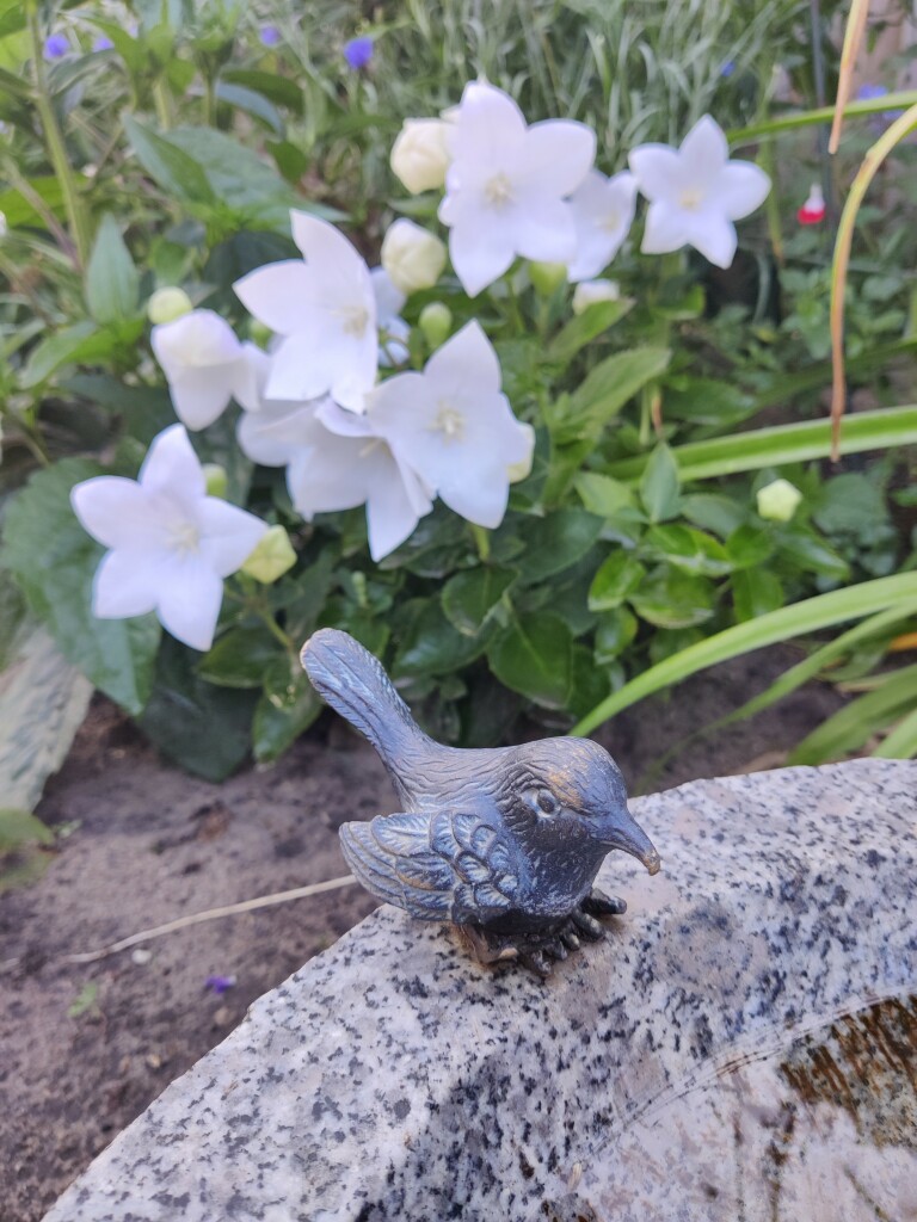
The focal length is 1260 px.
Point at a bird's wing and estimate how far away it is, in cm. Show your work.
Pixel: (435, 864)
Edge pixels: (342, 843), (519, 884)
Size in the image = √((519 - 342)² + (884 - 843)²) = 182 px
True size ≈ 4.2 cm
Depth = focal length · true size / size in the image = 1260 · 4.2 / 182 = 29.1 cm
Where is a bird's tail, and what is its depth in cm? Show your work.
Pixel: (362, 695)
Edge pixels: (313, 633), (411, 754)
Size in the image = √((411 - 313)² + (754 - 633)²) = 156 px
True size ≈ 3.9 cm
Depth = focal length · true size / size in the image = 1260 · 3.9 / 156 = 31.5 cm
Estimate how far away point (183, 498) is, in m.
0.39
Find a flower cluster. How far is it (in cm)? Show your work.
Pixel: (367, 347)
Edge pixels: (98, 581), (709, 117)
Size in the image = √((709 - 98)² + (581 - 117)²) = 767 px
True size ≈ 25.6 cm
Depth = focal length · true size / size in the image = 1260 · 25.6 / 767 = 42.1 cm
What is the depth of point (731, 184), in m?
0.50
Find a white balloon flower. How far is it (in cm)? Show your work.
Pixel: (164, 542)
Edge pixels: (154, 439), (194, 647)
Size in the image = √((194 - 154)² + (647 - 439)²) = 212 px
True size ≈ 6.7 cm
Depth = focal length · true size / size in the image = 1260 · 6.7 / 212 = 39.8 cm
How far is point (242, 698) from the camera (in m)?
0.53
